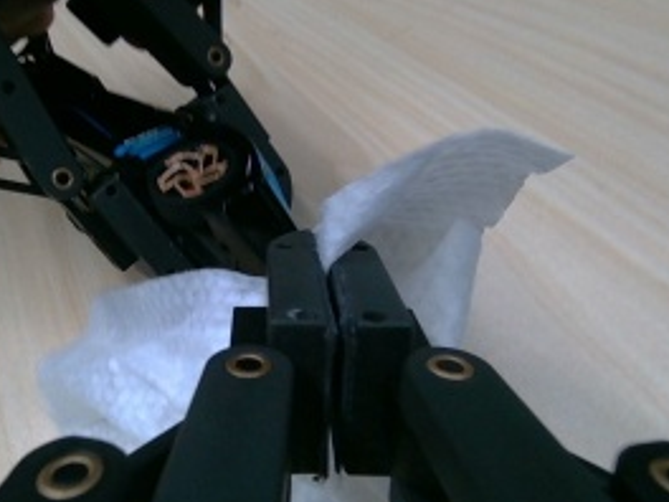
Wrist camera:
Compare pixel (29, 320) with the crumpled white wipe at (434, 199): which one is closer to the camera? In the depth comparison of pixel (29, 320) and the crumpled white wipe at (434, 199), the closer one is the crumpled white wipe at (434, 199).
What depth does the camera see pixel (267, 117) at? Looking through the camera, pixel (267, 117) is about 241 millimetres away.
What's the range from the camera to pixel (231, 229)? The camera is separated from pixel (231, 229) by 133 millimetres.
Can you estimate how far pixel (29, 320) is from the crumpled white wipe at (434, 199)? Taking depth into account, the crumpled white wipe at (434, 199) and pixel (29, 320) are 145 millimetres apart.
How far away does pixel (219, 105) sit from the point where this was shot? The camera is separated from pixel (219, 105) by 146 millimetres.
